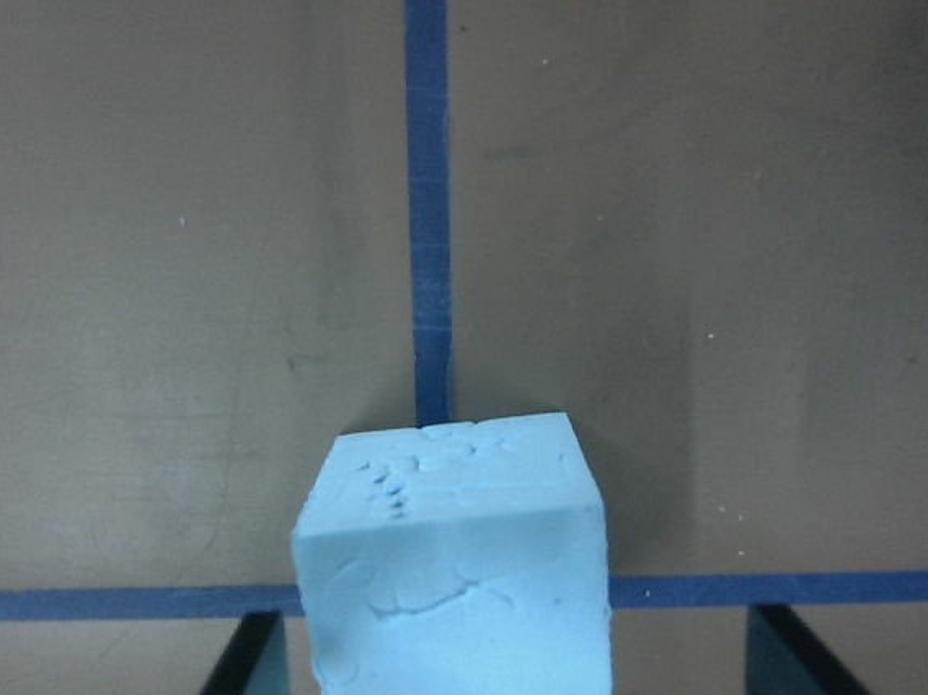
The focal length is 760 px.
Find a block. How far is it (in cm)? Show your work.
Pixel: (449, 542)
Opposite edges: (301, 589), (607, 576)
Apparent span = sqrt((607 - 301)^2 + (589 - 576)^2) = 306 px
Actual span: about 5.8 cm
Depth = focal length * actual span / apparent span = 760 * 5.8 / 306 = 14.4 cm
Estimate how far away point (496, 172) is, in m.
0.18
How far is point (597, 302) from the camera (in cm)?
18.9
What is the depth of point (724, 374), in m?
0.19
